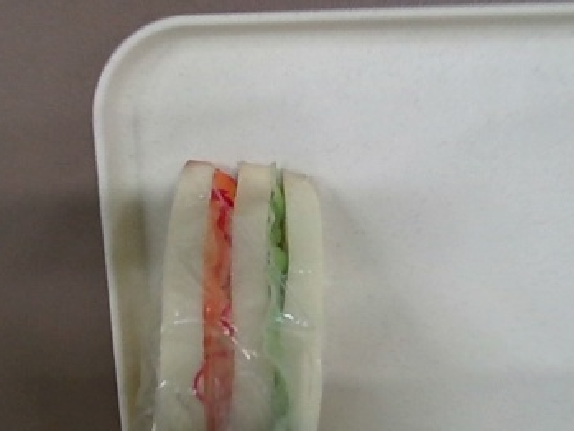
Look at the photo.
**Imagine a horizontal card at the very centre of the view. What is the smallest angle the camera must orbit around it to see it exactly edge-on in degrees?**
79

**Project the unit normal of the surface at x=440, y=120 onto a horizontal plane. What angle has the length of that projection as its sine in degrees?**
0

